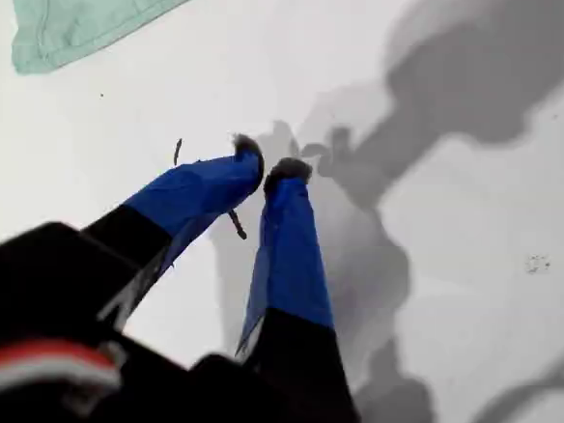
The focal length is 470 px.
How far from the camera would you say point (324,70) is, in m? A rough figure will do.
0.17 m
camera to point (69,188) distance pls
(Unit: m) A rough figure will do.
0.24 m
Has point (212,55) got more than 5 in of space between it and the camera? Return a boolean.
true
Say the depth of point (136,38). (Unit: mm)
206 mm
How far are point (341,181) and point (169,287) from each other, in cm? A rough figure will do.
10 cm
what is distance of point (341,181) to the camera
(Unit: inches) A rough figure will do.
7 in
